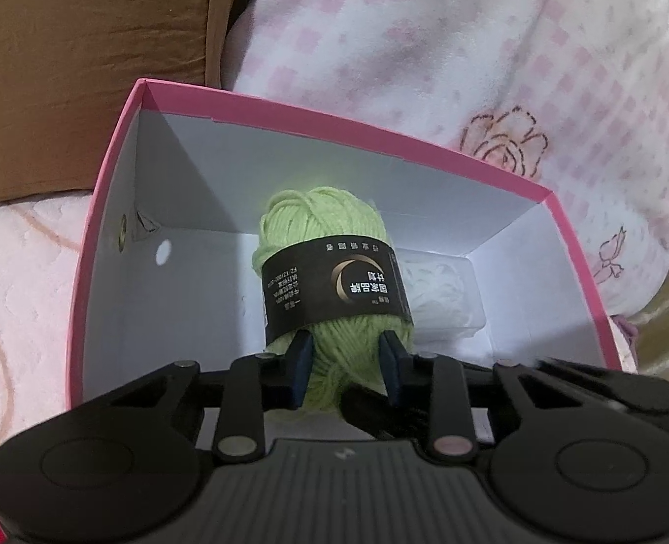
The point at (179, 190) sits 7 inches from the camera.
Seen from the camera, the point at (244, 353) lies at a depth of 8 inches.
Measured from the camera, the point at (200, 271) is 8 inches away.
The photo places the point at (321, 250) at a depth of 6 inches.
